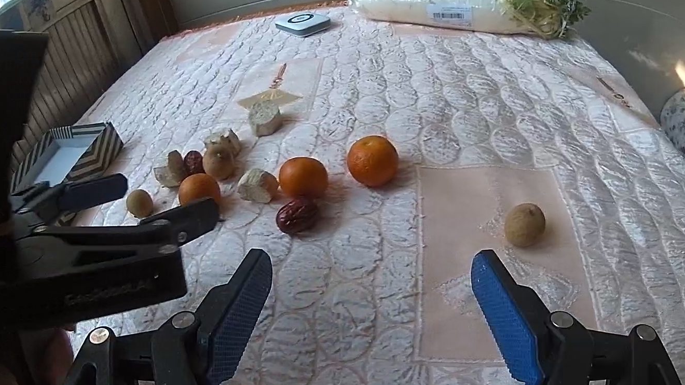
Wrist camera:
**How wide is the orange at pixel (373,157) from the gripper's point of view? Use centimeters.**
3.3 cm.

